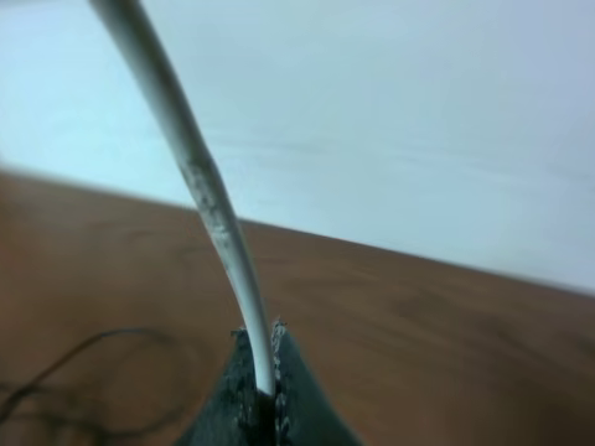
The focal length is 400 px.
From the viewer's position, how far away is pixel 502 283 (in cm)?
49.8

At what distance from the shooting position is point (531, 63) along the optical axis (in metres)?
0.368

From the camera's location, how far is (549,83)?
1.217ft

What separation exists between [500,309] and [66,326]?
0.532 metres

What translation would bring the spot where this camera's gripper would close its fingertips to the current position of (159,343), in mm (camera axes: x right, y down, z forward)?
(-157, 112, 377)

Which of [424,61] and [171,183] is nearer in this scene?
[424,61]

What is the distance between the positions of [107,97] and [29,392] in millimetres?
449

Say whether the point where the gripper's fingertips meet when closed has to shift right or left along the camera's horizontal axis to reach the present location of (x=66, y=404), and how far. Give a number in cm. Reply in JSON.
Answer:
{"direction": "left", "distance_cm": 24.4}

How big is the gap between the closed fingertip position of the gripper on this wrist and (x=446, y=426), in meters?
0.346

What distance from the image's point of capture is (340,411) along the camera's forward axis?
1.282ft

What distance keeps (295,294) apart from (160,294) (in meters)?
0.186

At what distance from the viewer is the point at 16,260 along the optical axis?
2.055 feet

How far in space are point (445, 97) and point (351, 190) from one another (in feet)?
0.535

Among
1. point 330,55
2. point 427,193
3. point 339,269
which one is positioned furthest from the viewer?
point 339,269

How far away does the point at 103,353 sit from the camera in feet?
1.530

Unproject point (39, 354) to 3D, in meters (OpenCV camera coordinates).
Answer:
(-0.323, 0.166, 0.471)

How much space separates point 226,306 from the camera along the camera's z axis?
1.671ft

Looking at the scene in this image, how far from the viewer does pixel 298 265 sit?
0.555 meters

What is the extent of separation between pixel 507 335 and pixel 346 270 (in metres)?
0.191

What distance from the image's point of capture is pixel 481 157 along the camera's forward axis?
1.427 ft

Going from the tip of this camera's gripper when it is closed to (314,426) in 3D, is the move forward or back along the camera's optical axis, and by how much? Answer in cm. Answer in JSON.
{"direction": "back", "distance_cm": 3.8}

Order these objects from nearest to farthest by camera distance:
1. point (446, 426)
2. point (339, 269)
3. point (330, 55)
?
point (446, 426), point (330, 55), point (339, 269)

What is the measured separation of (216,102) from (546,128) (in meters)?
0.377

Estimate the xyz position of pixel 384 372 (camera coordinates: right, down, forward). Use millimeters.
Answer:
(88, 152, 420)

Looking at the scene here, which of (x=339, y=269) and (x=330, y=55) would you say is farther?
(x=339, y=269)

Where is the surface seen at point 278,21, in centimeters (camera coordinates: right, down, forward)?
(-2.2, -22.1, 43.8)

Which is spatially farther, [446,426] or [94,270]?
[94,270]
